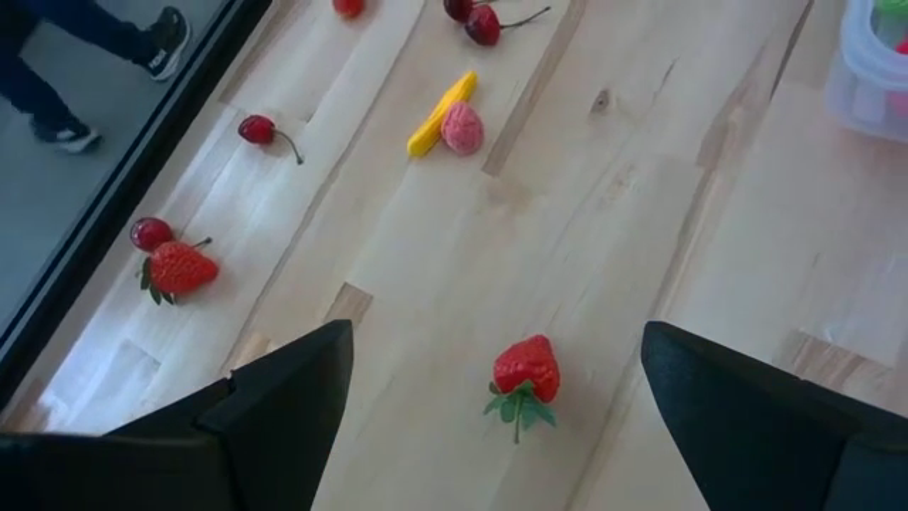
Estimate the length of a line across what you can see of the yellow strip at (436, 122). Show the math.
True size ≈ 6.9 cm
Endpoints: (410, 156), (476, 72)
Size in the image = √((476 − 410)² + (156 − 72)²) = 107 px
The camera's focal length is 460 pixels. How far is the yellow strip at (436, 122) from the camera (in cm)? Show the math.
Depth = focal length × true size / size in the image = 460 × 6.9 / 107 = 29.7 cm
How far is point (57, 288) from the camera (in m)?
0.314
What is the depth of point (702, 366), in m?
0.084
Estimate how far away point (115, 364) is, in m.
0.302
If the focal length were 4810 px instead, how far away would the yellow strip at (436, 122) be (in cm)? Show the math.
Depth = focal length × true size / size in the image = 4810 × 6.9 / 107 = 310.2 cm
